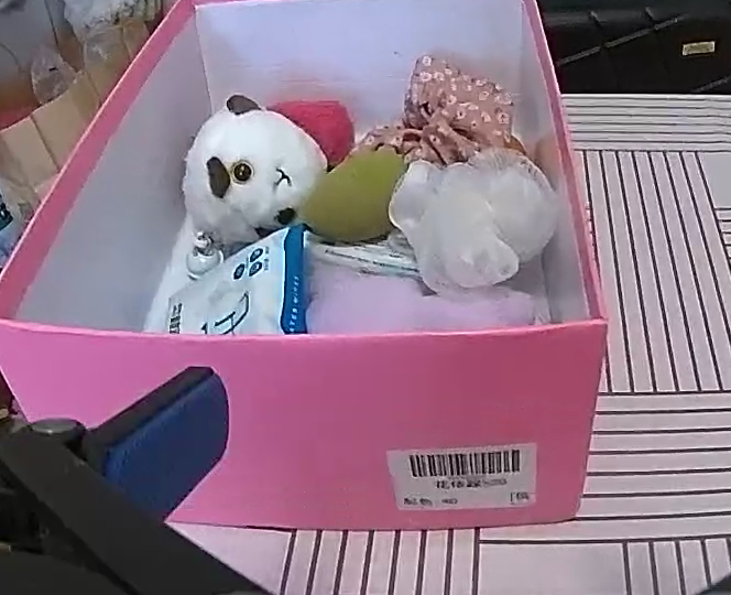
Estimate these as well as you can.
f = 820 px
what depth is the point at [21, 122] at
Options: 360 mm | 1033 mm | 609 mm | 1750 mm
1033 mm
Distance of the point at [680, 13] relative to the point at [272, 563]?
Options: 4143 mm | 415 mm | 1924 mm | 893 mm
893 mm
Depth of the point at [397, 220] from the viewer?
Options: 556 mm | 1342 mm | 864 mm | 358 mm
358 mm
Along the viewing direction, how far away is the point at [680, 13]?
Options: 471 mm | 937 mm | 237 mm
937 mm
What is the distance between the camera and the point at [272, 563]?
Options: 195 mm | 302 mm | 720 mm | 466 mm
302 mm
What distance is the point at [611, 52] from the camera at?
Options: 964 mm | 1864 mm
964 mm
